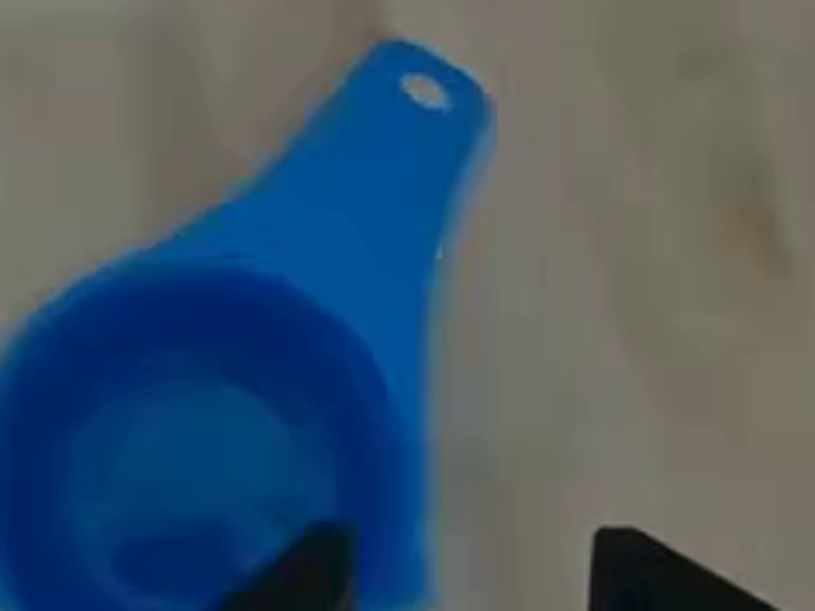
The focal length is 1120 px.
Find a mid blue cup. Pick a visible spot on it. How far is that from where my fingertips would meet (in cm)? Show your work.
Where the fingertips would meet: pixel (497, 588), depth ≈ 11.0 cm
Mid blue cup: pixel (202, 467), depth ≈ 23.1 cm
Ahead = object depth − fingertip depth = 23.1 − 11.0 = 12.1 cm
Right of the fingertips ≈ -5.0 cm
Down from the fingertips ≈ -0.4 cm
Total distance = √(ahead² + right² + down²) = √(12.1² + (-5.0)² + (-0.4)²) = 13.1 cm
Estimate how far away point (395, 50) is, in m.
0.228
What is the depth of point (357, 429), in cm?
21.7
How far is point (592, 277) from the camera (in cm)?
26.7
